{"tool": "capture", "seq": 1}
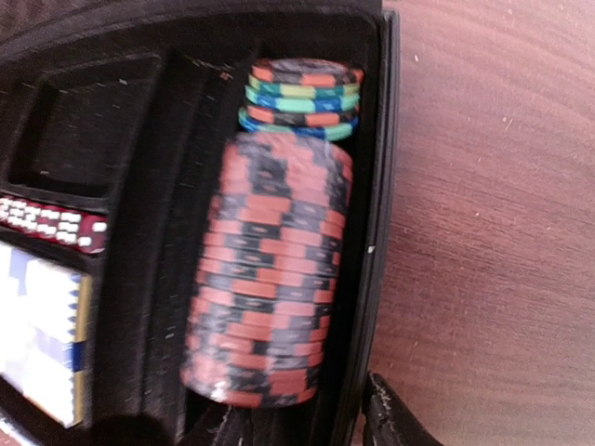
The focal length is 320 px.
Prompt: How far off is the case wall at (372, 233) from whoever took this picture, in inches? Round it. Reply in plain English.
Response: Depth: 3 in.

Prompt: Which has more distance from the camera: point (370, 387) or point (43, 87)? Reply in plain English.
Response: Point (43, 87) is deeper.

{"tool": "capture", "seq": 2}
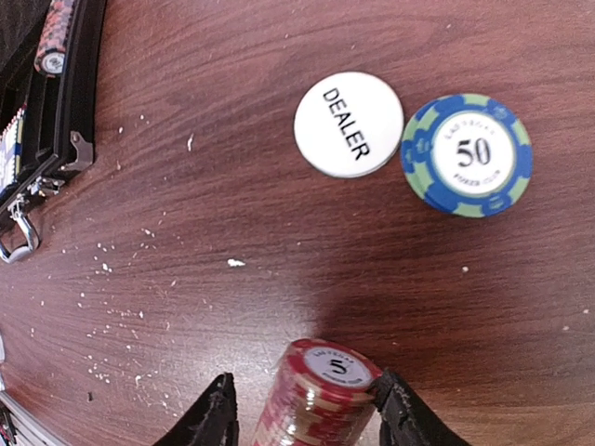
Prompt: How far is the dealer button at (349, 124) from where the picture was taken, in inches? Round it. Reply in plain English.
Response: Around 5 in.

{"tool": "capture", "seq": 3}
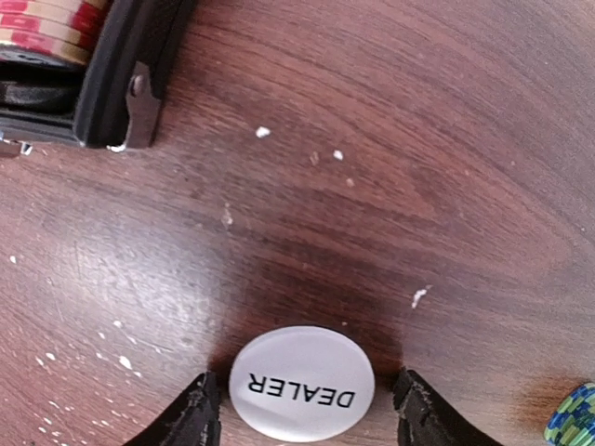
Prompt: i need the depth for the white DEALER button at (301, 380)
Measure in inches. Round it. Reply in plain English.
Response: Somewhere near 3 in.

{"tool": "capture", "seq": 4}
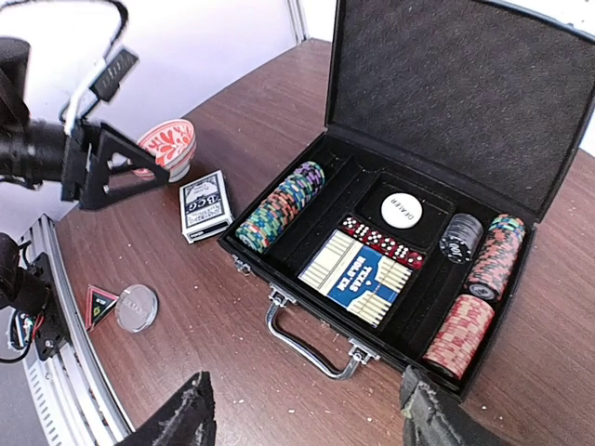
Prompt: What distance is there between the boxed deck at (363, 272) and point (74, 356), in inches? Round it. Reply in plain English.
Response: Estimated: 15 in.

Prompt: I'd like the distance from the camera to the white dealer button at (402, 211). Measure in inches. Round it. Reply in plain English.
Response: Somewhere near 14 in.

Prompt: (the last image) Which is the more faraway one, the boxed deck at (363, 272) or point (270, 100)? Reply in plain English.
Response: It's point (270, 100).

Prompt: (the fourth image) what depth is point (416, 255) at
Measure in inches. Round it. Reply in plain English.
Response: 12 in, roughly.

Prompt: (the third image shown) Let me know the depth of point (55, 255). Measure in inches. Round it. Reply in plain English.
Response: Roughly 3 in.

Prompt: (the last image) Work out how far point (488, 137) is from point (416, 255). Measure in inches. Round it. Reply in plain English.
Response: 6 in or so.

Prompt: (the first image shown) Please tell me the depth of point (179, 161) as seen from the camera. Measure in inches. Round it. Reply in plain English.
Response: The camera is 5 in from point (179, 161).

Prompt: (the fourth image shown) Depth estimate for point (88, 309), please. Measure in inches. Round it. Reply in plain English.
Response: 14 in.

